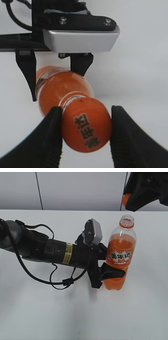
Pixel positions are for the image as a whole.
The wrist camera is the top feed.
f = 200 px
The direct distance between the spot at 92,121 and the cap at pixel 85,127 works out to 0.5 centimetres.
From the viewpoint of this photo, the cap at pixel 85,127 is 11.0 centimetres away.
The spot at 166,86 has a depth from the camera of 45.0 centimetres.
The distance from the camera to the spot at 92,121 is 11.0 centimetres.
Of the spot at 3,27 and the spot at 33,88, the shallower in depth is the spot at 33,88.
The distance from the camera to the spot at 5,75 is 36.7 centimetres.
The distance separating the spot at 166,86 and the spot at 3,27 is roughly 35.5 centimetres.
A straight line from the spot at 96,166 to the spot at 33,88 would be 23.5 centimetres long.
